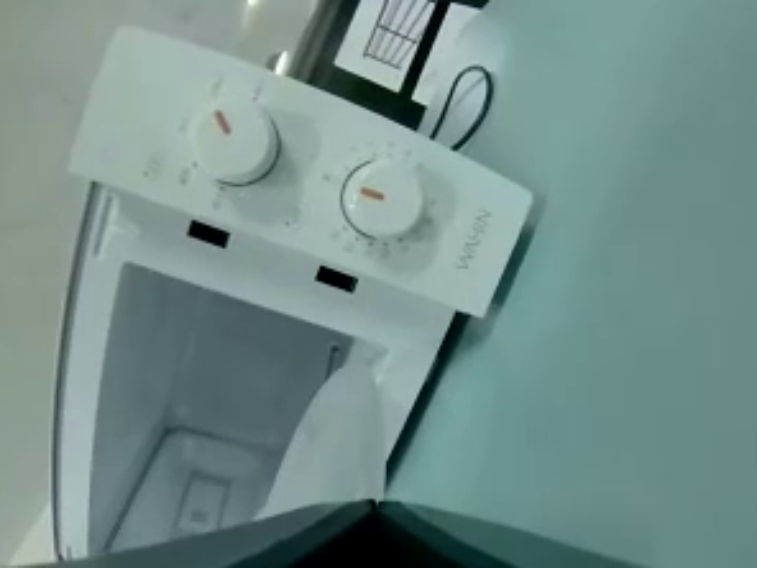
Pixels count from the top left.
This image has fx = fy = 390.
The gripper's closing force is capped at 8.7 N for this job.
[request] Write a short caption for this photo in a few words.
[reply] Open microwave beside a teal surface
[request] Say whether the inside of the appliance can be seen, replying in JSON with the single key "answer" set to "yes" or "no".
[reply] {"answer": "yes"}
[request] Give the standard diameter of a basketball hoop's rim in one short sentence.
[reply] A standard basketball rim is 18 inches, or about 46 cm, across.
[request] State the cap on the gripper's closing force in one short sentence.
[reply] The closing force is capped at 8.7 N.
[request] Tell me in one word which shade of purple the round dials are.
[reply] White
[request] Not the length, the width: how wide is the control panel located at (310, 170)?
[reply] 0.085 m.
